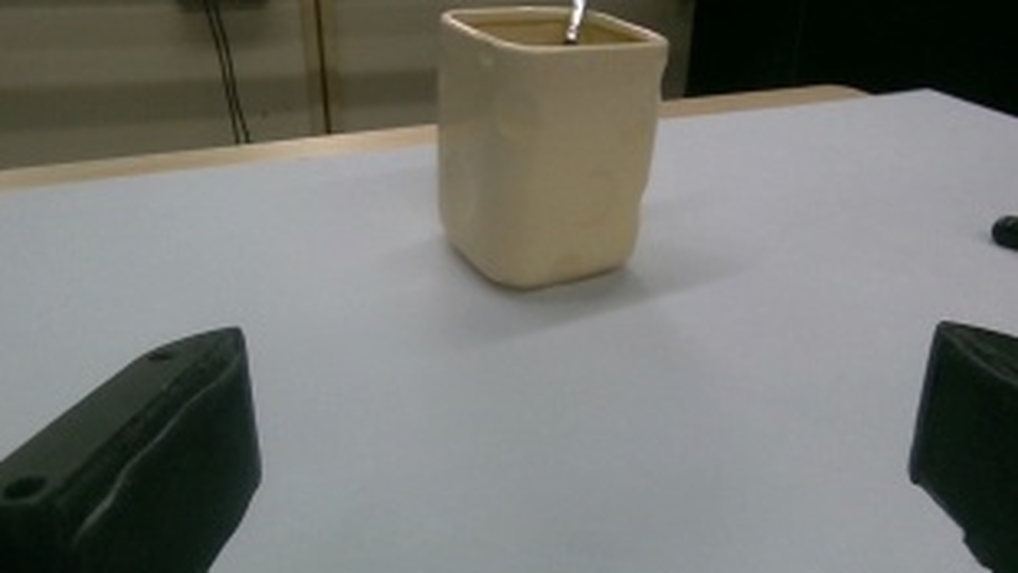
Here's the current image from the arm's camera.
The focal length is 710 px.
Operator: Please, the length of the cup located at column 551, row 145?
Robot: It measures roughly 13.3 cm.
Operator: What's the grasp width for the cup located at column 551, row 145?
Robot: I'd estimate 9.5 cm.
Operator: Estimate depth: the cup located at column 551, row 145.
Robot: 28.4 cm.
